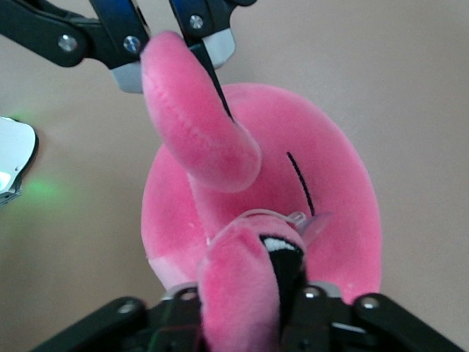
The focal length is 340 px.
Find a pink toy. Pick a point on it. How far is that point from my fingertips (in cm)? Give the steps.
Where the fingertips would meet: pixel (258, 266), depth ~ 16.4 cm
Pink toy: pixel (281, 158), depth ~ 18.5 cm
Forward = object depth - fingertip depth = 18.5 - 16.4 = 2.1 cm
Right of the fingertips ~ 1.1 cm
Down from the fingertips ~ -5.1 cm
Straight-line distance = sqrt(forward**2 + right**2 + down**2) = sqrt(2.1**2 + 1.1**2 + (-5.1)**2) = 5.6 cm
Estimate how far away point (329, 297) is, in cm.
11.8
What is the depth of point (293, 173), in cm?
18.5
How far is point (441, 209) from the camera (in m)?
0.445
